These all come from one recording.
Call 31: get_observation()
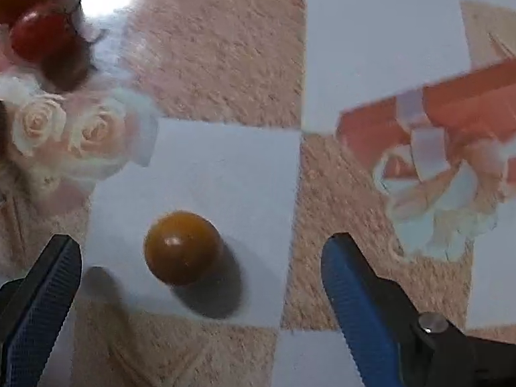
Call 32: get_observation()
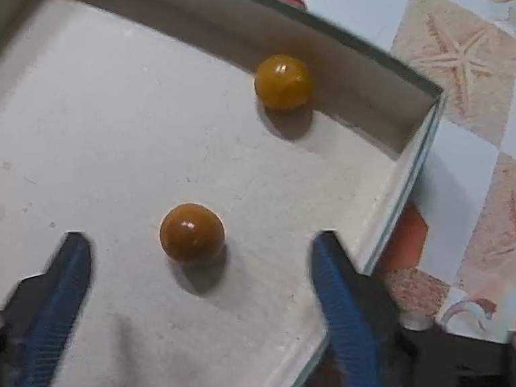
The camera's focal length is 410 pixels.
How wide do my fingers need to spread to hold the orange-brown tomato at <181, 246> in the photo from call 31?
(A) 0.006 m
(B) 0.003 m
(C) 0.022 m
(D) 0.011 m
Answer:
C
